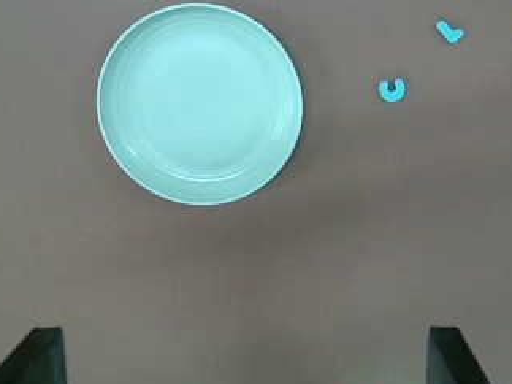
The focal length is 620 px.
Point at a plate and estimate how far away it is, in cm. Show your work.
Pixel: (198, 97)
Endpoints: (97, 103), (301, 103)
Apparent span = 301 - 97 = 204 px
Actual span: about 19.7 cm
Distance from the camera = focal length * actual span / apparent span = 620 * 19.7 / 204 = 59.9 cm
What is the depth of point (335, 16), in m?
0.597
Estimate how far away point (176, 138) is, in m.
0.616
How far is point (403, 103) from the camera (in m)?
0.615
